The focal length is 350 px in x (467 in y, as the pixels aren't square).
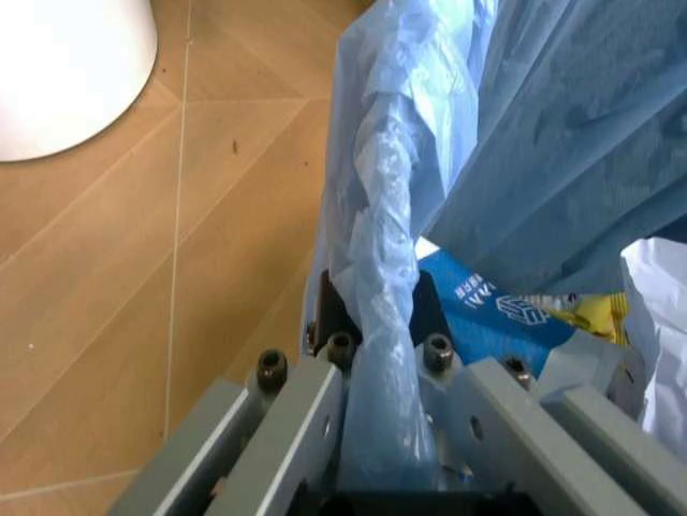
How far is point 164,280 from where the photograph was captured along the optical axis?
1.491 feet

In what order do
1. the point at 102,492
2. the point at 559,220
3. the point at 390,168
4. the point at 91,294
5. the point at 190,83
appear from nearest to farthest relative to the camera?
the point at 390,168 < the point at 559,220 < the point at 102,492 < the point at 91,294 < the point at 190,83

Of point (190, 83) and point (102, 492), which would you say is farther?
point (190, 83)

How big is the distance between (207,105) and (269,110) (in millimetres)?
99

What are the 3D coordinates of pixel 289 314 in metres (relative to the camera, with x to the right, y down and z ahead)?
(-0.069, 0.055, 0.458)

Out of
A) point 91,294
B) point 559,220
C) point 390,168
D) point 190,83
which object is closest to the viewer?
point 390,168

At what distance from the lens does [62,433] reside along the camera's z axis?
1.274 ft

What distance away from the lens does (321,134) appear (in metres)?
0.567

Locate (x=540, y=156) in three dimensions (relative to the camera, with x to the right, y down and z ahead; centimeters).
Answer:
(11.2, -4.3, 19.6)

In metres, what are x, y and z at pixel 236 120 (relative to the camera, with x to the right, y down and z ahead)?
(-0.169, -0.165, 0.556)

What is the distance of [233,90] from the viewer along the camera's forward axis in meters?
0.579

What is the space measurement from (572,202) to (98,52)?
0.563m

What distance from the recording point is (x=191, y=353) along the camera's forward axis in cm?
43.2

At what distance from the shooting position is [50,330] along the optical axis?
1.388 ft

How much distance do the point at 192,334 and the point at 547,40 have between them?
1.392ft

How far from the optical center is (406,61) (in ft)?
0.342

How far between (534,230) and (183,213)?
0.438 meters

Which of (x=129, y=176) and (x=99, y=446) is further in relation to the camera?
(x=129, y=176)

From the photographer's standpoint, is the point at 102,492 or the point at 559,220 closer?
the point at 559,220

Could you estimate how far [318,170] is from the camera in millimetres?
542

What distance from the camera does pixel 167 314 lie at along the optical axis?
1.452ft

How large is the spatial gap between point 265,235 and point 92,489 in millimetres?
292

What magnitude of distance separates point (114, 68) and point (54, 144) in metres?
0.115
